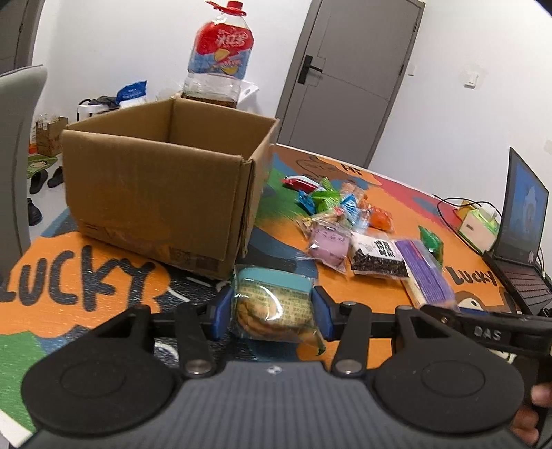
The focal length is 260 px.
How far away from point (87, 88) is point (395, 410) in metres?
2.518

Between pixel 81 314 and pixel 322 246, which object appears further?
pixel 322 246

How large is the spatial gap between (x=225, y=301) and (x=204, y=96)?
1.351ft

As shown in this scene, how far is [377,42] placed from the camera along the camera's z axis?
1.455m

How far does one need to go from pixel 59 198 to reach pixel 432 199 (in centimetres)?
194.8

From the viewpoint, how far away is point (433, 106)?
1.244 metres

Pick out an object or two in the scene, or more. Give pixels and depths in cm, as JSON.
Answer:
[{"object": "cookie packet", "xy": [272, 307], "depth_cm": 13.4}]

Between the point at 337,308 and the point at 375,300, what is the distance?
0.145 metres

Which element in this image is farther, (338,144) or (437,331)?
(338,144)

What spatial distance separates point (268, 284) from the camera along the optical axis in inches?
5.64

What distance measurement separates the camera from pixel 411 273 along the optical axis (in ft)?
0.794

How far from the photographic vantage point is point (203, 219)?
16.3cm

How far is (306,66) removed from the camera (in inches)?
62.74

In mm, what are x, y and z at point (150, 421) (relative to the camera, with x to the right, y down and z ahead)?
(-26, 40, 38)

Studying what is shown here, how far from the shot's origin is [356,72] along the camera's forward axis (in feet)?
5.284

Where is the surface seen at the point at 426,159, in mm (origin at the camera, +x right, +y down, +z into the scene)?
(926, -428, 1313)

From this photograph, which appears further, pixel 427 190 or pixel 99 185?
pixel 427 190

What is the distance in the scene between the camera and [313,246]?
24.5 centimetres
